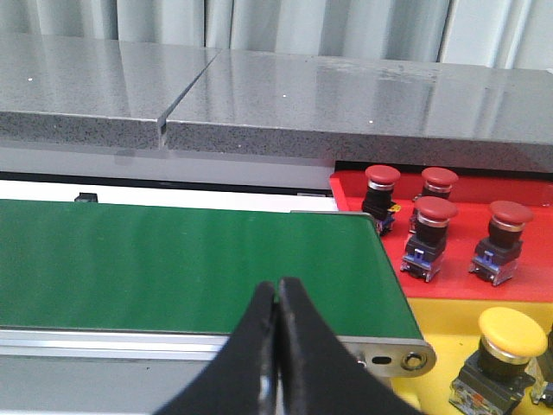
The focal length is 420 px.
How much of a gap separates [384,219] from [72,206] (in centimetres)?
31.4

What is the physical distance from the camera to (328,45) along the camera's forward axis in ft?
3.587

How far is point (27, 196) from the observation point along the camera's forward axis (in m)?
0.524

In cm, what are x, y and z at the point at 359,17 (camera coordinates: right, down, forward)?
(21.3, -44.5, 106.1)

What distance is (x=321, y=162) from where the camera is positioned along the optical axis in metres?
0.553

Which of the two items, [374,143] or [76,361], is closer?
[76,361]

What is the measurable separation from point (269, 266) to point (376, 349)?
9.6cm

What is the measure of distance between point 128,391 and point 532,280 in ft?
1.261

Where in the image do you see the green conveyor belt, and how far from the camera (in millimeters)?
(181, 269), 303 millimeters

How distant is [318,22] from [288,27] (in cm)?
7.6

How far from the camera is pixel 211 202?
54.1 centimetres

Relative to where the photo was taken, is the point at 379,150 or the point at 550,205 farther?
the point at 550,205

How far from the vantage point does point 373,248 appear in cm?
34.3

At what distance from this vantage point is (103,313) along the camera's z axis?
0.853 feet

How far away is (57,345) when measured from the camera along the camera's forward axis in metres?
0.249

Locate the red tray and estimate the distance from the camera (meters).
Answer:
[449, 281], 0.416 meters

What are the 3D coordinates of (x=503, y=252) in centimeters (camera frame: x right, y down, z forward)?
(21.3, 5.1, 39.9)

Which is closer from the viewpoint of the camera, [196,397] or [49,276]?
[196,397]

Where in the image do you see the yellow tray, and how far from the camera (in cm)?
(432, 316), 35.3 cm

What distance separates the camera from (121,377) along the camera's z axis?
26.1cm
